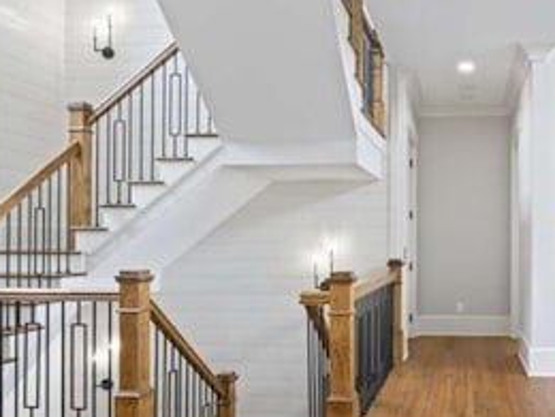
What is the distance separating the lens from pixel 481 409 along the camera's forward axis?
13.2 ft

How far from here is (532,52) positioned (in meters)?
4.95

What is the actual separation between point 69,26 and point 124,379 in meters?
4.68

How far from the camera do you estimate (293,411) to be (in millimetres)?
6247

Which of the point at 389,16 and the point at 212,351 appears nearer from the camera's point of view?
the point at 389,16

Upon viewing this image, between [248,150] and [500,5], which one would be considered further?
[248,150]

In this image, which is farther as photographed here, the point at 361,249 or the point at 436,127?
the point at 436,127

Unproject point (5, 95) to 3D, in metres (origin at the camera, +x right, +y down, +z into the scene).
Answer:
(-2.29, -0.97, 6.30)

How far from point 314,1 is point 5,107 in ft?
11.6

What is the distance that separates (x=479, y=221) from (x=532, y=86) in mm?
2726

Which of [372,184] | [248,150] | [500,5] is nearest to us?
[500,5]

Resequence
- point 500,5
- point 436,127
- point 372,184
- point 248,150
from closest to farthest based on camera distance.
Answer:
1. point 500,5
2. point 248,150
3. point 372,184
4. point 436,127

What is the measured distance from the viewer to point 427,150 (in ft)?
25.1

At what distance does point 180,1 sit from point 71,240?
2.15 metres

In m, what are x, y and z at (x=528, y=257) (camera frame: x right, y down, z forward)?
(2.24, 0.43, 5.21)

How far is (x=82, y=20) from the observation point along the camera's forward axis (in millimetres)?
7179

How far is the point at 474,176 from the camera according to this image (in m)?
7.46

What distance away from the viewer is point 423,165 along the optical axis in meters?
7.66

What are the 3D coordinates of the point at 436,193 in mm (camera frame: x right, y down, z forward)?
(2011, -188, 7588)

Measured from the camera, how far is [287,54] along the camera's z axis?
14.0 feet

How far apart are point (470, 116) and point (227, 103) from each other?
12.8ft

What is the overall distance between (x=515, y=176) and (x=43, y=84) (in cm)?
483

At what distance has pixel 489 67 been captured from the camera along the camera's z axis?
571 cm
